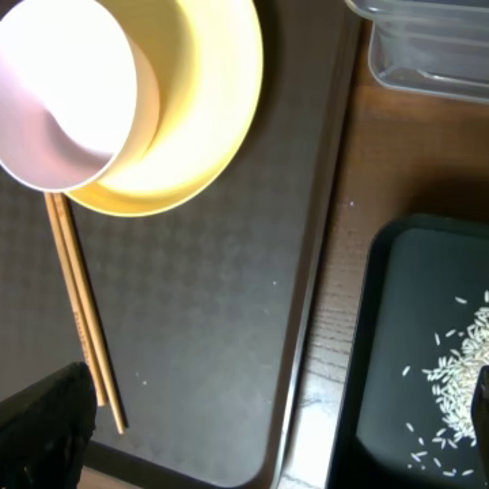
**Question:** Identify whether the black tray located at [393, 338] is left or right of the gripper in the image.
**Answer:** right

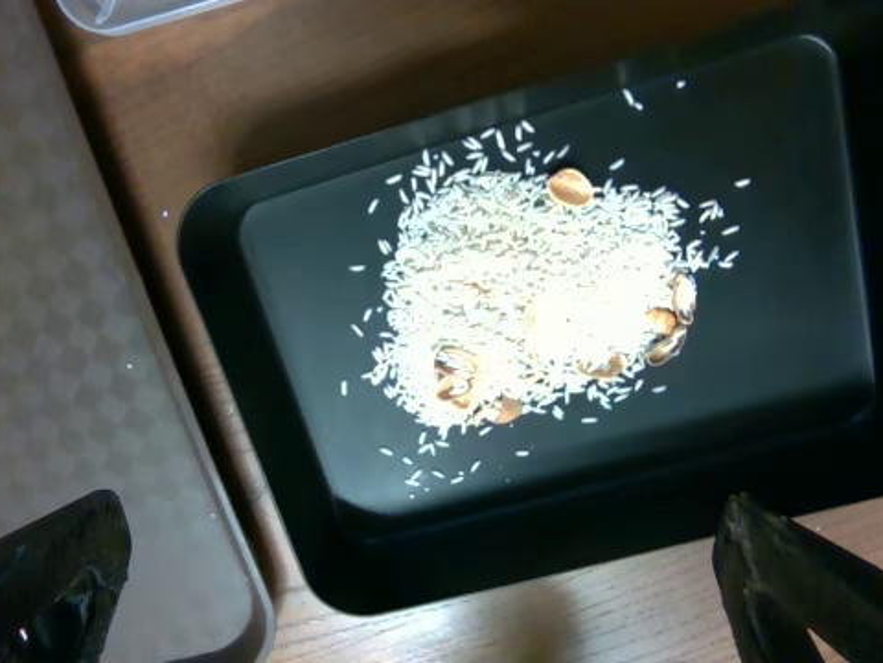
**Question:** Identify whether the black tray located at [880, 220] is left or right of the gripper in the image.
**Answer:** right

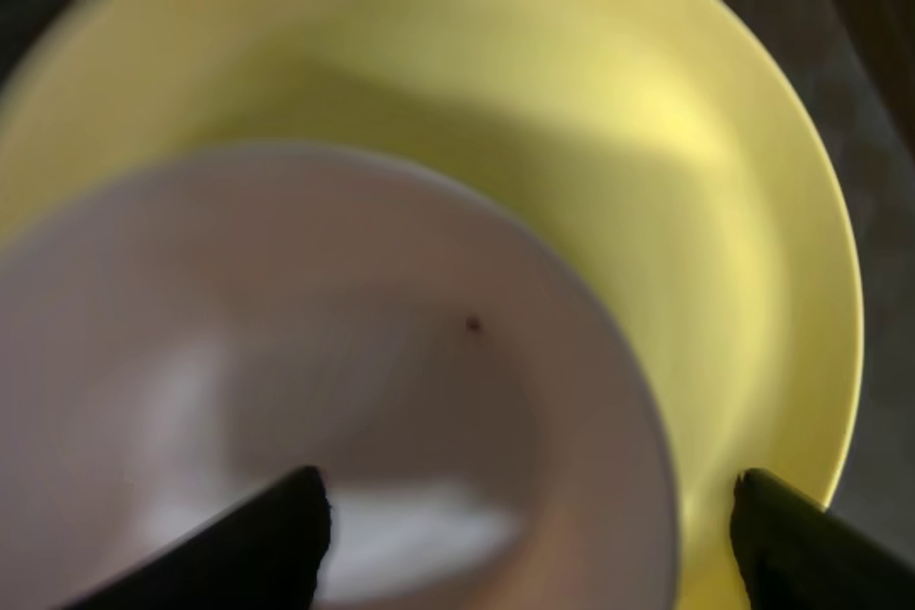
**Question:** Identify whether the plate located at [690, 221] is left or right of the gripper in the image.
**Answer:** right

